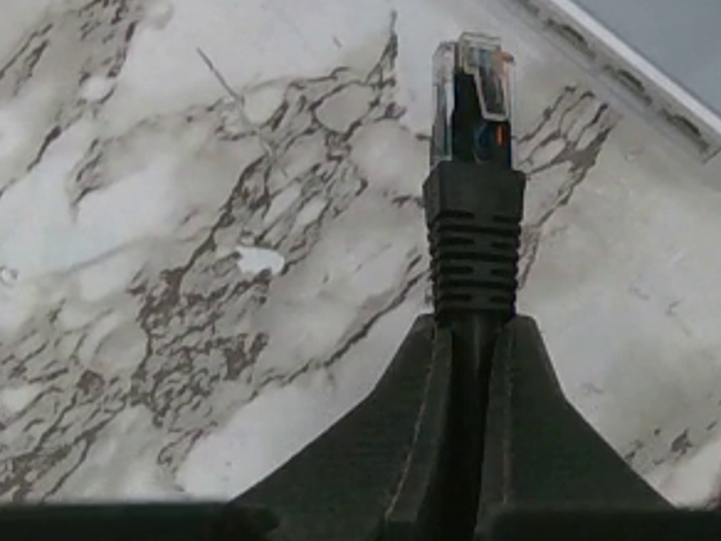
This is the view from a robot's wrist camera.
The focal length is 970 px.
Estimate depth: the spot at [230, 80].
~20.0 cm
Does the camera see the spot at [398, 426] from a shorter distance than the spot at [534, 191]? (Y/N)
Y
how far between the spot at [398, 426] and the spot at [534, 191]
~10.6 cm
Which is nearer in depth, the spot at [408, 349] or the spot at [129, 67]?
the spot at [408, 349]
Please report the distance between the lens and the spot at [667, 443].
~18.8 cm
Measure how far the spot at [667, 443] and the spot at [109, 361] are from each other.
~10.8 cm
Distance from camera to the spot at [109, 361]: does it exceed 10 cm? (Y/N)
Y
